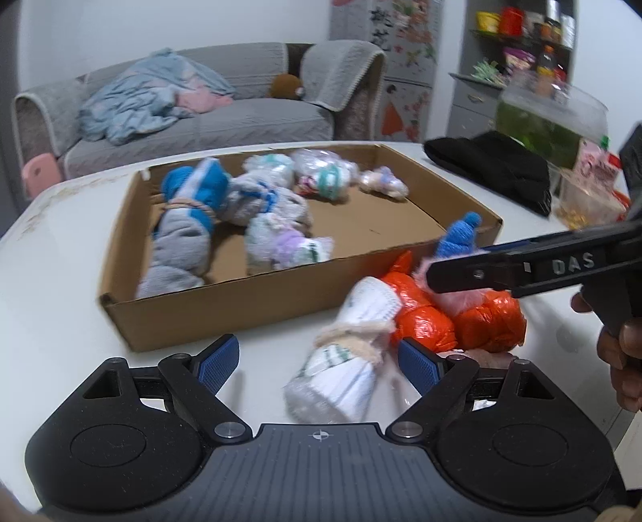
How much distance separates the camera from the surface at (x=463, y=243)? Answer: 19 cm
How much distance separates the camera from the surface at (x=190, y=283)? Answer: 18 cm
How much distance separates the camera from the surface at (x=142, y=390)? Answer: 8 cm
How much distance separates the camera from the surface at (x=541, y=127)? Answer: 45 cm
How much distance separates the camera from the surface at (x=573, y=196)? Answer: 35 cm
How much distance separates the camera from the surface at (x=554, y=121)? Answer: 42 cm
